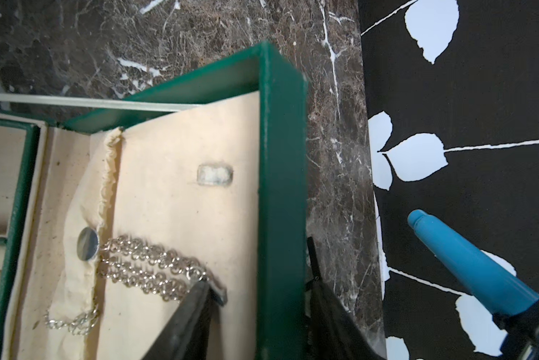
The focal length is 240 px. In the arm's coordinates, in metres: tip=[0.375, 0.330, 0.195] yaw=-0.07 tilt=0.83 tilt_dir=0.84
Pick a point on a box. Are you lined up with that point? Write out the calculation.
Box: pixel (257, 69)
Going straight down, the gripper lands at: (259, 292)
Offset right in the picture ≈ -0.016 m
Offset up in the picture ≈ 0.074 m
Picture right, in the arm's axes = (cos(yaw), sin(yaw)) = (cos(-0.07), sin(-0.07)) = (0.998, -0.070)
Picture up, in the arm's axes = (-sin(yaw), cos(yaw)) = (0.070, 0.998)
Move = offset right × picture right + offset up × picture up = -0.016 × (0.998, -0.070) + 0.074 × (0.070, 0.998) = (-0.011, 0.075) m
Goal = tip + move = (0.375, 0.330) + (-0.011, 0.075) = (0.364, 0.405) m
Length of the move = √((-0.011)² + 0.075²) = 0.076 m
Lined up (within 0.02 m)? 0.076 ≥ 0.02, so no
